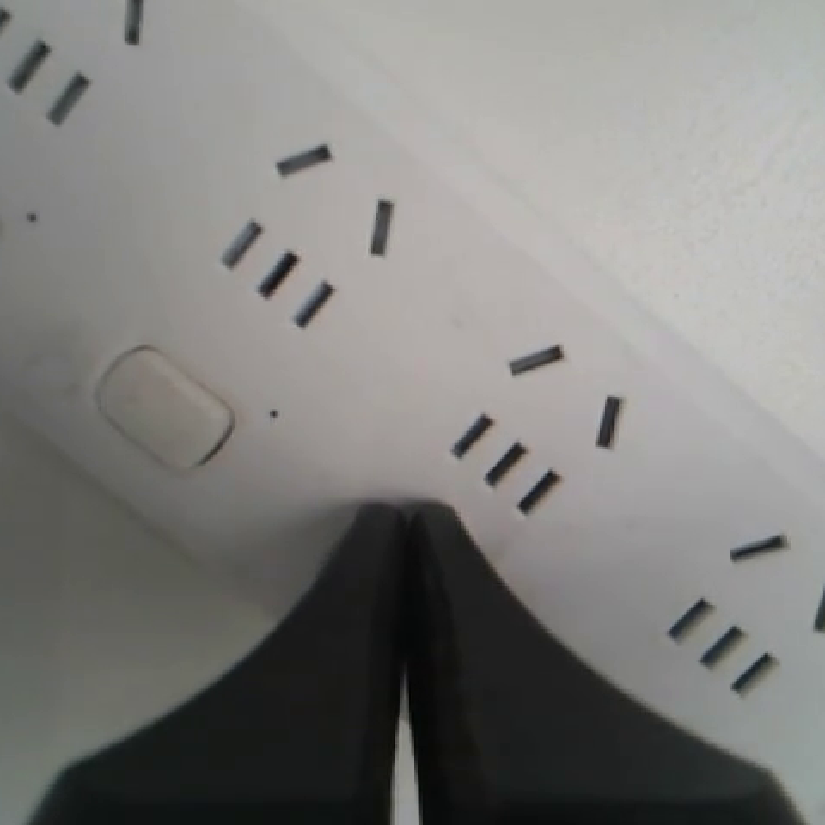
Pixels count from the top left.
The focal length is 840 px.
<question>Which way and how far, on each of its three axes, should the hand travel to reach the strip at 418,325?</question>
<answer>right by 2 millimetres / up by 38 millimetres / forward by 14 millimetres</answer>
